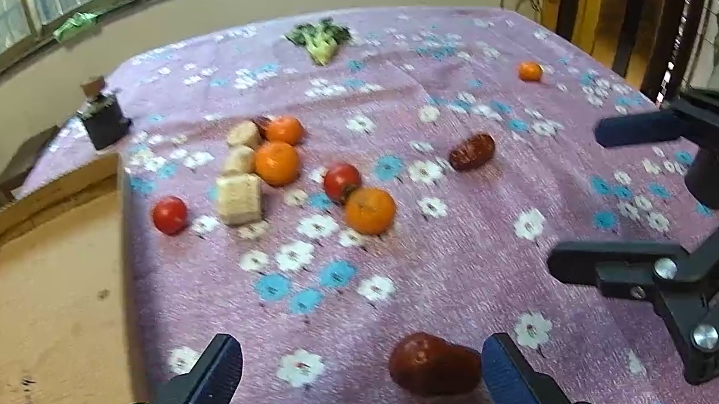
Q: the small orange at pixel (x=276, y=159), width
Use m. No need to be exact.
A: Probably around 0.04 m.
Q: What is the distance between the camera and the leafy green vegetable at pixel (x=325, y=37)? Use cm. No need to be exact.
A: 48 cm or so.
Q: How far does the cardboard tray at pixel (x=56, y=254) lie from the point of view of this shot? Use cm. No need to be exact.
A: Depth: 24 cm.
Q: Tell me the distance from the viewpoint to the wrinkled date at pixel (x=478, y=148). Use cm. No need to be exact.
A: Around 28 cm.
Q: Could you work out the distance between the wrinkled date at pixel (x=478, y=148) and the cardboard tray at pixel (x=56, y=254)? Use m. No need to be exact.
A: Around 0.38 m, point to point.
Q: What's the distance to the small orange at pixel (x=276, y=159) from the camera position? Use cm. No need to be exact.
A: 27 cm or so.
